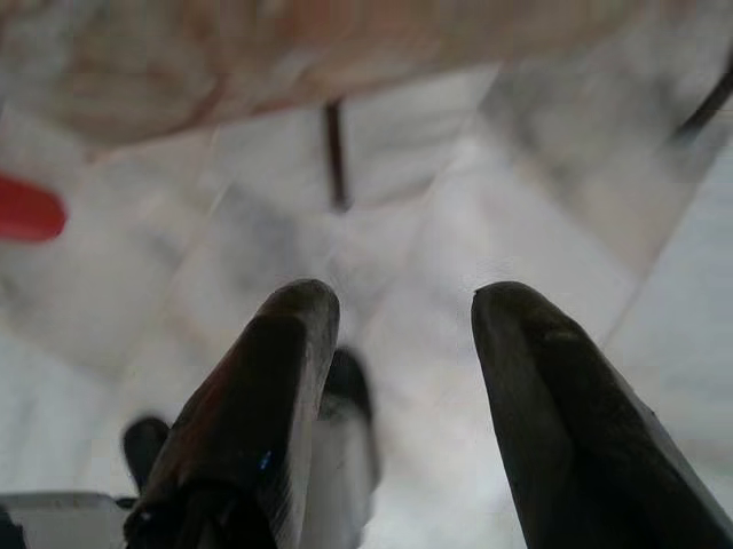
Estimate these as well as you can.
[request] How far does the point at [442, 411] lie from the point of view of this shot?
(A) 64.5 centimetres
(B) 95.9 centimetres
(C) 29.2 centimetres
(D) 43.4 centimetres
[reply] (A) 64.5 centimetres
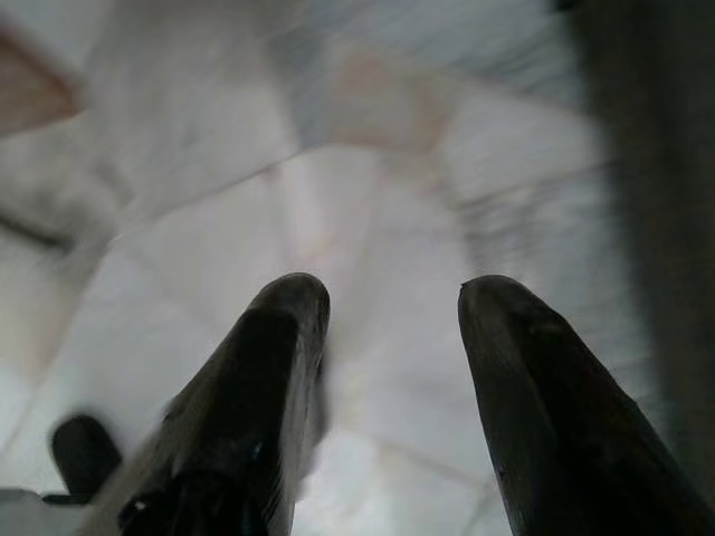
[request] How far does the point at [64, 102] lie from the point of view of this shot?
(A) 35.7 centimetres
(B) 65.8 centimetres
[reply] (A) 35.7 centimetres
